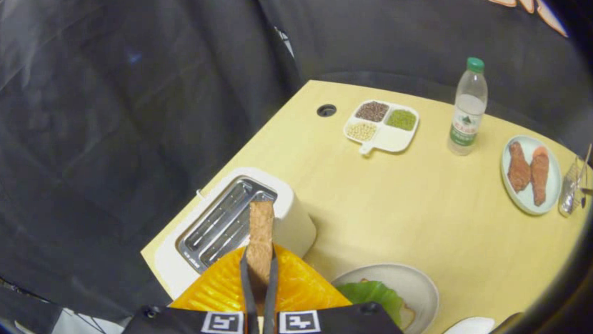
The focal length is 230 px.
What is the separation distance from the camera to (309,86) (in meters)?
0.75

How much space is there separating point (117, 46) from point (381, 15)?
0.74 metres

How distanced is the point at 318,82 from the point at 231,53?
1.047ft

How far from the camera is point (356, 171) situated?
46.1 centimetres

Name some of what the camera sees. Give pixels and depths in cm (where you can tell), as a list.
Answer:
- toaster [236, 221]
- plate [420, 293]: 25.4 cm
- leafy greens [374, 296]: 26.2 cm

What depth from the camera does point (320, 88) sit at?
72.3cm

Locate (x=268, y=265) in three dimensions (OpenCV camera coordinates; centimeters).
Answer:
(-1.3, 6.1, 11.4)

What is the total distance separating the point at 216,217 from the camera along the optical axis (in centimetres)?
27.3

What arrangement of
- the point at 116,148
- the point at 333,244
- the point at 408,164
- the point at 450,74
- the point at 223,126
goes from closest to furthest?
the point at 333,244 < the point at 408,164 < the point at 450,74 < the point at 116,148 < the point at 223,126

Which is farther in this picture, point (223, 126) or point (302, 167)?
point (223, 126)

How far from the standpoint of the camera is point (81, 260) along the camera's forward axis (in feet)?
1.80

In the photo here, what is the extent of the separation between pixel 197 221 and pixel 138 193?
0.56 meters

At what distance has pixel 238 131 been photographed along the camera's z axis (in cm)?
84.4

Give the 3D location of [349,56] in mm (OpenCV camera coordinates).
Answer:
(178, -393, 654)

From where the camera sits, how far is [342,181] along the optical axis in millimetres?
454

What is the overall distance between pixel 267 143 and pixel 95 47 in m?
0.60

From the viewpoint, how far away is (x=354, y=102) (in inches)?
24.21

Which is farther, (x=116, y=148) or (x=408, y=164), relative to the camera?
(x=116, y=148)
